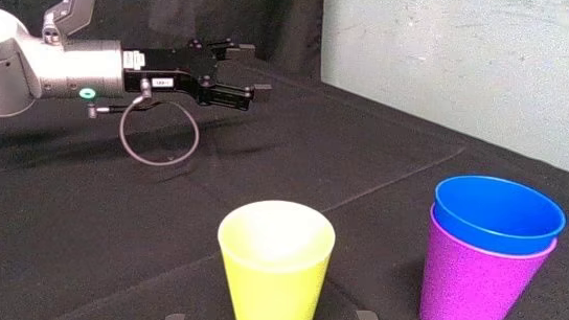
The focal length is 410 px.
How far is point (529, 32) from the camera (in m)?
0.67
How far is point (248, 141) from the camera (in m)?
0.53
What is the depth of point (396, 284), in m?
0.31
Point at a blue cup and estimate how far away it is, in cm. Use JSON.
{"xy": [497, 214], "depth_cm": 25.5}
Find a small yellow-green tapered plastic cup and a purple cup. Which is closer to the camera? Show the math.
Small yellow-green tapered plastic cup: pixel (276, 243), depth: about 25.9 cm
Purple cup: pixel (472, 284), depth: about 22.3 cm
Compare the depths: 22.3 < 25.9
Answer: purple cup
